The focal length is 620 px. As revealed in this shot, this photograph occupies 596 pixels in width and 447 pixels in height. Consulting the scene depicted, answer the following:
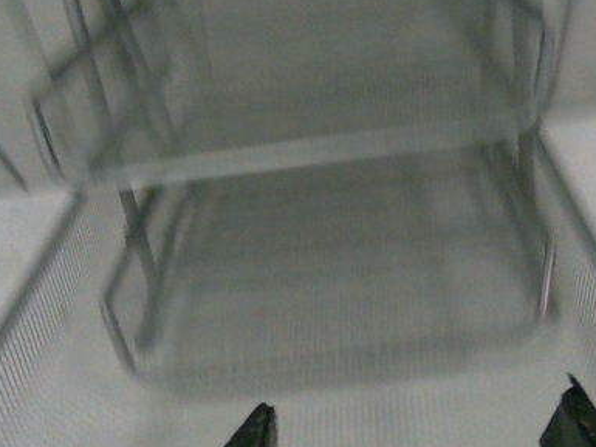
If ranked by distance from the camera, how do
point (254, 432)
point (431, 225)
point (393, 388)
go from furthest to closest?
point (431, 225)
point (393, 388)
point (254, 432)

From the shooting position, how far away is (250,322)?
444 mm

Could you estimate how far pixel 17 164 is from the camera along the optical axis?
0.673 metres

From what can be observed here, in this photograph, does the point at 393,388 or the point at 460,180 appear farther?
the point at 460,180

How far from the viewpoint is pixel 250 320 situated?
44.6cm

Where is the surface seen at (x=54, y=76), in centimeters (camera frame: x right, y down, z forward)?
(-13.2, -8.0, 35.3)

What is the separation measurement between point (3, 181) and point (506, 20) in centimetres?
54.5

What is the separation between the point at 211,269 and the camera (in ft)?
1.665

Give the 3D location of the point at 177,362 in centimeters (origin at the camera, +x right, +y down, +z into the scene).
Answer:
(-8.2, 9.6, 42.3)

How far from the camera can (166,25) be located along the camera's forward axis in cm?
56.7

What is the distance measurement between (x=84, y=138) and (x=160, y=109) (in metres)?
0.149

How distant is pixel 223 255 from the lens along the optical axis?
0.520 meters

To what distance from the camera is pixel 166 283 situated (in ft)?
1.614

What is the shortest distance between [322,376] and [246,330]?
0.248 feet

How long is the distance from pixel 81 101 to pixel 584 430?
353 mm

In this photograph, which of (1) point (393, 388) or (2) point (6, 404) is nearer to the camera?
(2) point (6, 404)

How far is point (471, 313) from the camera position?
1.355 feet

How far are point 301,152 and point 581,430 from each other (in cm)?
24.6

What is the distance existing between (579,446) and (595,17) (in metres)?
0.587

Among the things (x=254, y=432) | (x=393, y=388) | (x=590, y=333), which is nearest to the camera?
(x=254, y=432)

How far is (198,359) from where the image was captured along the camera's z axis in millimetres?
420

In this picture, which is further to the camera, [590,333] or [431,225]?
[431,225]

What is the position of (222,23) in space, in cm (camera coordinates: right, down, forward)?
(-7.1, -18.9, 60.6)
